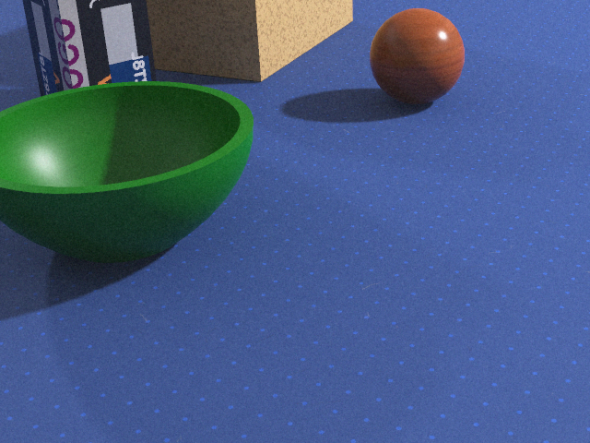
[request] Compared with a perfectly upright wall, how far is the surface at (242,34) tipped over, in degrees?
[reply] 0
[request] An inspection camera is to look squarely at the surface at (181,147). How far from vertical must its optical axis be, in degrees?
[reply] 54
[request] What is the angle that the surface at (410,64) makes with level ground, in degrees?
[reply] 80
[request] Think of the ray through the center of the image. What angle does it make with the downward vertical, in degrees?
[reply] 62
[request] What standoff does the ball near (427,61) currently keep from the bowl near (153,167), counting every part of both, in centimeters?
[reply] 9.6
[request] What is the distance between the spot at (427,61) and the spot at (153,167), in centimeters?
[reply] 13.1
